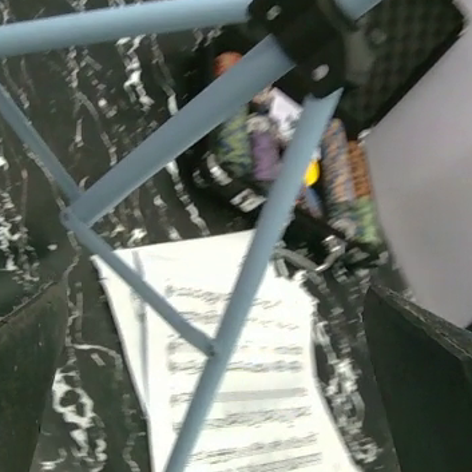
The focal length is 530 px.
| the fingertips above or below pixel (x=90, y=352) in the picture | Above |
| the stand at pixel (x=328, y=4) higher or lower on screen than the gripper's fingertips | Higher |
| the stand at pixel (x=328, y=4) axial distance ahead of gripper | 126 millimetres |
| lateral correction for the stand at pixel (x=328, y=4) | Right |
